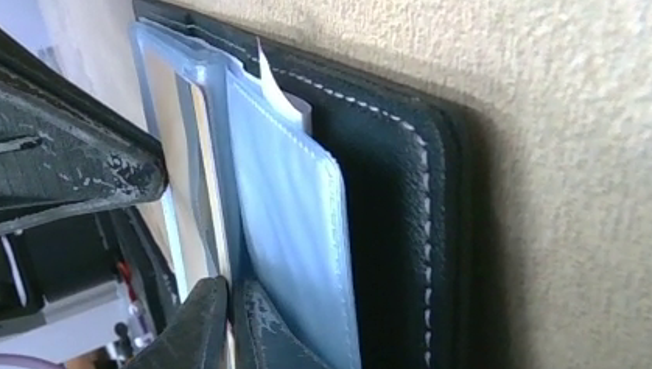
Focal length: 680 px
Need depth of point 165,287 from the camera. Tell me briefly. By my estimate, point 165,287 is 15.0 inches from the camera.
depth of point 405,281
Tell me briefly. Along the camera's viewing axis, point 405,281 is 3.5 inches out.
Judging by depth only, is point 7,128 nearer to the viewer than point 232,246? No
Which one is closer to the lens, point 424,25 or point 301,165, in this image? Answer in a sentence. In the comparison between point 424,25 and point 301,165, the closer to the camera is point 424,25.
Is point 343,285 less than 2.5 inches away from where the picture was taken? No
